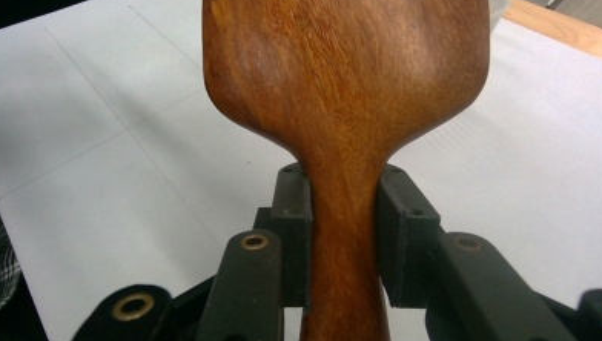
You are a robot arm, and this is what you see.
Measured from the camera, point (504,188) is 24.9 cm away.
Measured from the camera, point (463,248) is 6.8 cm away.
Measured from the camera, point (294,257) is 7.4 cm away.
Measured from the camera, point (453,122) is 29.0 cm away.
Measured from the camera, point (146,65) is 35.1 cm away.
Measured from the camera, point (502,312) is 5.0 cm away.
